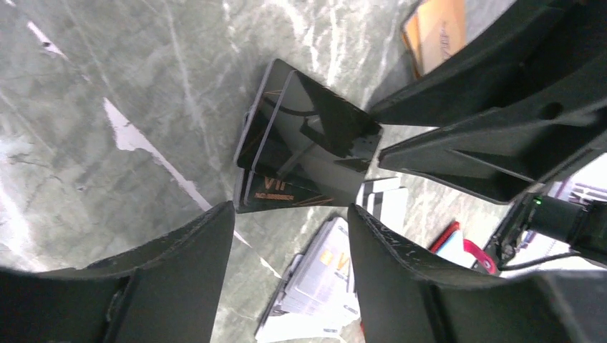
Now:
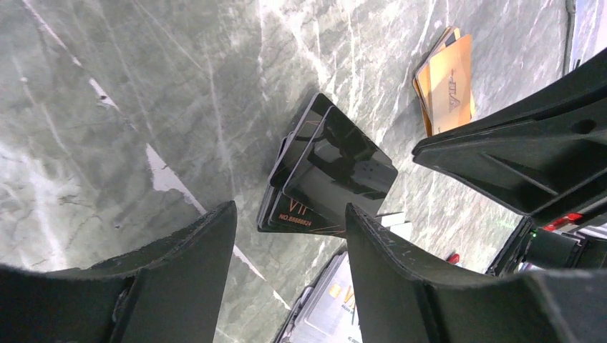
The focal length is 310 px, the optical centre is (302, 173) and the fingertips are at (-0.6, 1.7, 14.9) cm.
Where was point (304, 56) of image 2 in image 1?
[276, 3]
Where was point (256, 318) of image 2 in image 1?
[244, 286]
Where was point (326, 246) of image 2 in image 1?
[314, 212]
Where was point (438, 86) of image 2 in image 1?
[429, 40]
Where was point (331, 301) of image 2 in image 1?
[322, 269]
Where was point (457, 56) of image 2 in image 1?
[449, 7]
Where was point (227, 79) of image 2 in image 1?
[190, 27]
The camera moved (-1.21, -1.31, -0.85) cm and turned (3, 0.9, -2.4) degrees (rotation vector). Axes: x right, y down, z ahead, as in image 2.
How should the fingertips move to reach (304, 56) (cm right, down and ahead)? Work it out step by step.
In image 1: (276, 3)
Lens distortion: small
Corrected for the turn = (276, 3) rotated by (-3, -0.9, 2.4) degrees = (278, 22)
Parallax in y = 22 - 56 = -34 px
Pixels from centre = 22 - 173 = -151 px
Depth = (focal length * move down - pixels from centre * move ahead) / parallax = (310 * (-1.31) - (-151) * (-0.85)) / (-34) = (-406.1 - 128.35) / (-34) = -534.45 / (-34) = 15.7 cm
Right of the camera = (x - centre x) * depth / focal length = (304 - 302) * 15.7 / 310 = 0.1 cm
Down from the camera = (y - centre y) * depth / focal length = (56 - 173) * 15.7 / 310 = -5.9 cm
Offset = (right, down, depth) - fingertips = (0.1, -5.9, 15.7) - (-0.6, 1.7, 14.9) = (0.7, -7.6, 0.8) cm
Between the fingers? no
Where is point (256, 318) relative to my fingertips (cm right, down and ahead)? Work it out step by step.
In image 1: (244, 286)
Lens distortion: small
Corrected for the turn = (244, 286) rotated by (-3, -0.9, 2.4) degrees = (233, 302)
Parallax in x = 233 - 256 = -23 px
Pixels from centre = 233 - 302 = -69 px
Depth = (focal length * move right - pixels from centre * move ahead) / parallax = (310 * (-1.21) - (-69) * (-0.85)) / (-23) = (-375.1 - 58.65) / (-23) = -433.75 / (-23) = 18.9 cm
Right of the camera = (x - centre x) * depth / focal length = (256 - 302) * 18.9 / 310 = -2.8 cm
Down from the camera = (y - centre y) * depth / focal length = (318 - 173) * 18.9 / 310 = 8.8 cm
Offset = (right, down, depth) - fingertips = (-2.8, 8.8, 18.9) - (-0.6, 1.7, 14.9) = (-2.2, 7.1, 4.0) cm
Between the fingers? no
